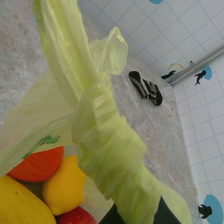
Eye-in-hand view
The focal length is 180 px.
- Please say distance from gripper finger tip until the twisted handle at (119, 172).
(1) 3 cm
(2) 5 cm
- 1
